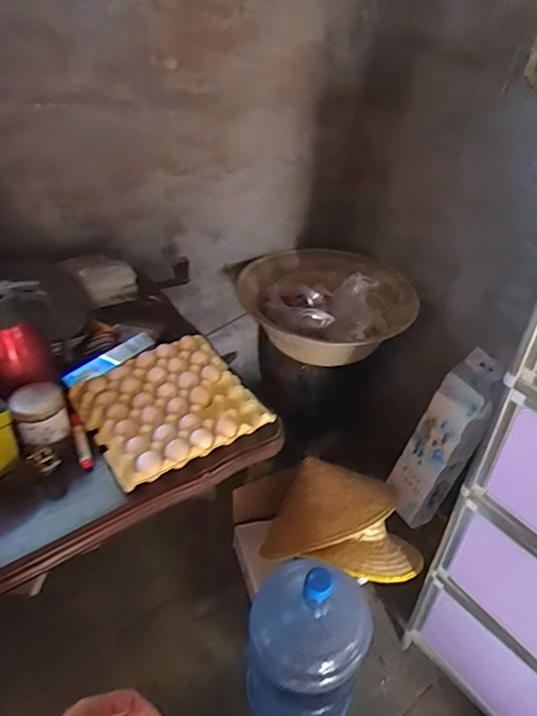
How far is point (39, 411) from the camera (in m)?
0.849
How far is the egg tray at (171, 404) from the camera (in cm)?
98.4
